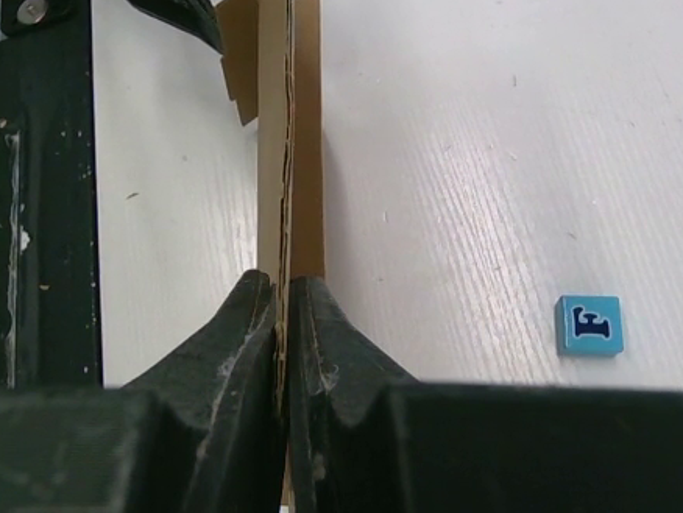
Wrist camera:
**Question:** Less than 30 inches from the camera: is that where the blue cube at [588, 325] is? True or false?
**Answer:** true

**Question:** Which one is deeper in the image, the surface at [94, 364] or the surface at [278, 325]?
**Answer:** the surface at [94, 364]

**Question:** Find the distance between the surface at [60, 58] and the camera. In inches, please.
**Answer:** approximately 18.6 inches

**Question:** Compute the norm of the vector from the surface at [393, 237] to the blue cube at [588, 325]. In inches, please.
**Answer:** approximately 4.7 inches

